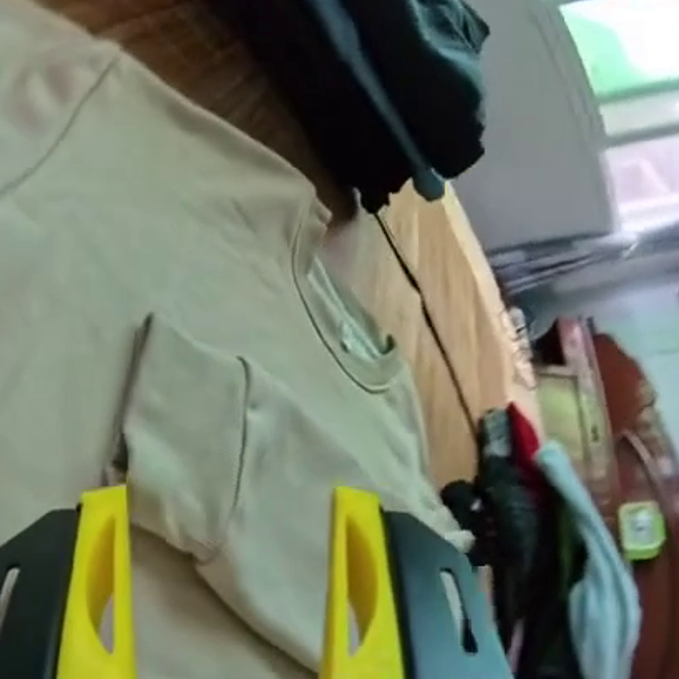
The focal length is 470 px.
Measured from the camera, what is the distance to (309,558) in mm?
333

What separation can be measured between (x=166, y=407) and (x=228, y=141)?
260 millimetres

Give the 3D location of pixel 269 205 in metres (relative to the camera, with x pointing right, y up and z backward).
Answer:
(-0.057, 0.122, -0.423)

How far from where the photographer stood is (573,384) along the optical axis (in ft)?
7.243

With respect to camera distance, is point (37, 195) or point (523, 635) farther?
point (523, 635)

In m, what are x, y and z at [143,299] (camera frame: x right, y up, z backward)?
(-0.113, 0.028, -0.266)

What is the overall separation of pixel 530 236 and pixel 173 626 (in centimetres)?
294.2

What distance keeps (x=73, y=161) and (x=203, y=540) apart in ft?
0.769

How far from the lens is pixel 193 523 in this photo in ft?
0.714

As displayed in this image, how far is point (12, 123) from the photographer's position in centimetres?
21.8

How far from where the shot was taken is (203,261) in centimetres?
33.0

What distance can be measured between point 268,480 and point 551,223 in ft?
9.215

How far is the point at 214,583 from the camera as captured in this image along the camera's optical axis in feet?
0.748

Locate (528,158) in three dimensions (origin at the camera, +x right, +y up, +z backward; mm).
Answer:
(1018, 1003, -2452)

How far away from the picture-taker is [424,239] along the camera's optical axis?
3.390ft

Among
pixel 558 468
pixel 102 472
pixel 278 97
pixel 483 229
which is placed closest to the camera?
pixel 102 472

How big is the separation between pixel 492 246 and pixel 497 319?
3.661ft

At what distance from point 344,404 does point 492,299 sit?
1.536 metres

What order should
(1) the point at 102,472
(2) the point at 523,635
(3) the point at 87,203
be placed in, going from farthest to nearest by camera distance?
1. (2) the point at 523,635
2. (3) the point at 87,203
3. (1) the point at 102,472

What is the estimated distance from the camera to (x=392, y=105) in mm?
579

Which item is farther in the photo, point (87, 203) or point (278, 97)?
point (278, 97)

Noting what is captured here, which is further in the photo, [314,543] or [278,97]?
[278,97]

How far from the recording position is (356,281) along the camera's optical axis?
60.6 cm
